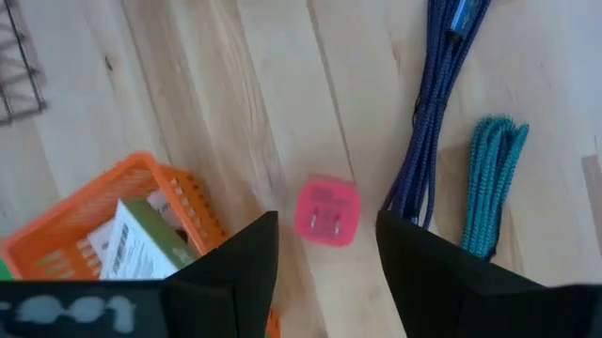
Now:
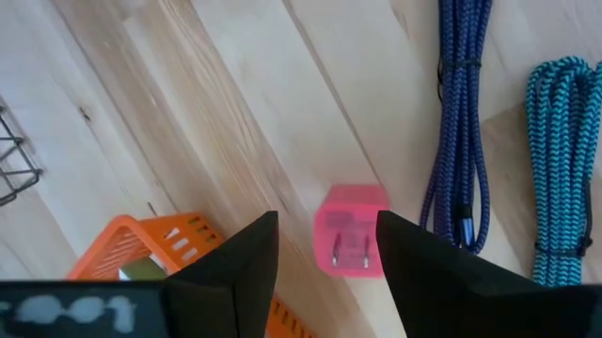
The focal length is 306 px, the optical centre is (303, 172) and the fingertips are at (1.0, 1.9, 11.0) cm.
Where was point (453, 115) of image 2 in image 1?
[420, 139]
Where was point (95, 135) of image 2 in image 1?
[112, 85]
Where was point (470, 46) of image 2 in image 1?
[442, 89]
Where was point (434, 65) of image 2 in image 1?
[413, 96]
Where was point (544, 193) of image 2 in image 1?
[471, 212]
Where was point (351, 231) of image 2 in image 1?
[328, 208]
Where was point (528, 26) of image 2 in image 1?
[482, 87]
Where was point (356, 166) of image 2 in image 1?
[338, 164]
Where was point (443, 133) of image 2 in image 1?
[409, 152]
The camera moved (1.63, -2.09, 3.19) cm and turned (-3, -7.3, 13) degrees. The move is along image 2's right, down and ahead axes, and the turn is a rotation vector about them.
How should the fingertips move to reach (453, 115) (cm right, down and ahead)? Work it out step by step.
In image 1: (420, 139)
Lens distortion: small
Corrected for the turn = (420, 139) rotated by (3, 7.3, -13) degrees = (455, 88)
Disparity in y = 88 − 115 = -27 px
Pixels from centre = 88 − 172 = -84 px
Depth = (focal length × move down − pixels from centre × move ahead) ÷ disparity = (306 × (-2.09) − (-84) × 3.19) ÷ (-27) = (-639.54 − (-267.96)) ÷ (-27) = -371.58 ÷ (-27) = 13.8 cm
Right of the camera = (x − centre x) × depth ÷ focal length = (453 − 303) × 13.8 ÷ 306 = 6.8 cm
Down from the camera = (y − centre y) × depth ÷ focal length = (115 − 172) × 13.8 ÷ 306 = -2.6 cm
Offset = (right, down, depth) − fingertips = (6.8, -2.6, 13.8) − (1.0, 1.9, 11.0) = (5.8, -4.5, 2.8) cm
If I closed now, would that point be between the fingertips? no
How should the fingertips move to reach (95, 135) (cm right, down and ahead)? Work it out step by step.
In image 1: (112, 85)
Lens distortion: small
Corrected for the turn = (112, 85) rotated by (3, 7.3, -13) degrees = (145, 113)
Disparity in x = 145 − 95 = 50 px
Pixels from centre = 145 − 303 = -158 px
Depth = (focal length × move right − pixels from centre × move ahead) ÷ disparity = (306 × 1.63 − (-158) × 3.19) ÷ 50 = (498.78 − (-504.02)) ÷ 50 = 1002.8 ÷ 50 = 20.1 cm
Right of the camera ≈ -13.9 cm
Down from the camera ≈ -2.4 cm
Offset = (right, down, depth) − fingertips = (-13.9, -2.4, 20.1) − (1.0, 1.9, 11.0) = (-14.9, -4.3, 9.1) cm
If I closed now, would that point be between the fingertips? no
